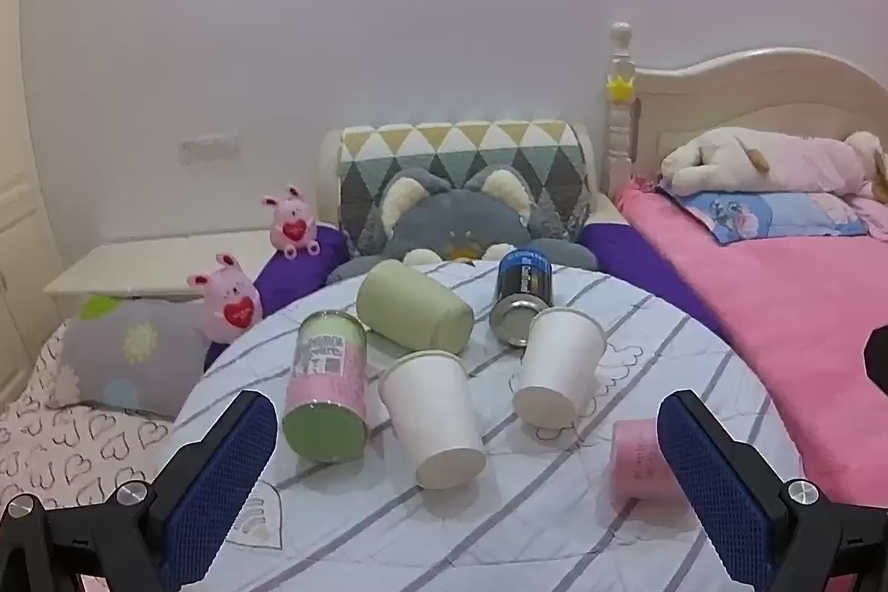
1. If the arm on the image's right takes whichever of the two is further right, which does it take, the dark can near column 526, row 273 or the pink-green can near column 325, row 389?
The dark can
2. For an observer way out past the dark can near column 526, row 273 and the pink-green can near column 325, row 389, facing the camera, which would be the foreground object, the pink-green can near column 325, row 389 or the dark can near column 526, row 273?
The dark can
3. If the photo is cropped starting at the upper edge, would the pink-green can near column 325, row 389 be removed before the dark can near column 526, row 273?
No
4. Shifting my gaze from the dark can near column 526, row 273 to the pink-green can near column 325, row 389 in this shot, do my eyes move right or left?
Left
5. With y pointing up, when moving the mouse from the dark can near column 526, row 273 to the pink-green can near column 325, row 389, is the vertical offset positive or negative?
Negative
